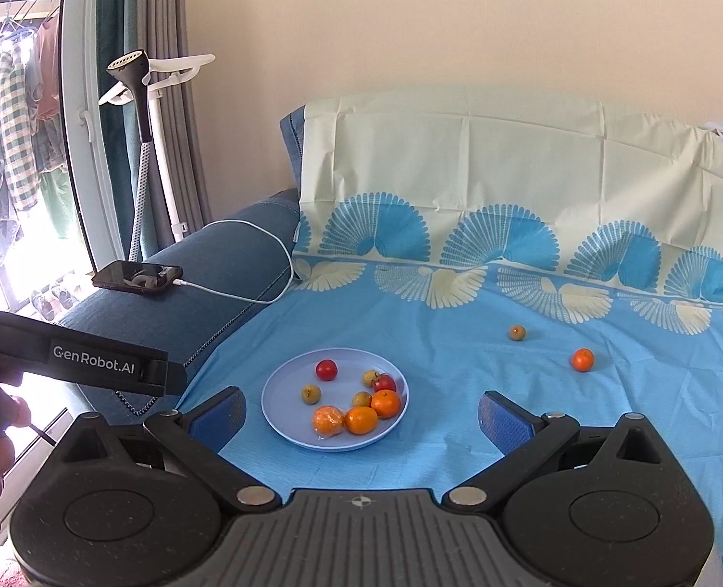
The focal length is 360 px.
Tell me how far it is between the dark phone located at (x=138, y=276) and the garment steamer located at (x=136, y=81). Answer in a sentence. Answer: Taking depth into account, the dark phone located at (x=138, y=276) and the garment steamer located at (x=136, y=81) are 578 mm apart.
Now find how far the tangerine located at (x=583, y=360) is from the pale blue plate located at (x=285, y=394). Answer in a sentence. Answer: A straight line from the pale blue plate located at (x=285, y=394) to the tangerine located at (x=583, y=360) would be 454 mm long.
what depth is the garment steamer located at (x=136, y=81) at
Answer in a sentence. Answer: Measured from the camera, the garment steamer located at (x=136, y=81) is 656 mm away.
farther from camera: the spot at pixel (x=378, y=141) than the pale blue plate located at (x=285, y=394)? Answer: yes
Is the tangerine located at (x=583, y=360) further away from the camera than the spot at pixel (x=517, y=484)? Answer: yes
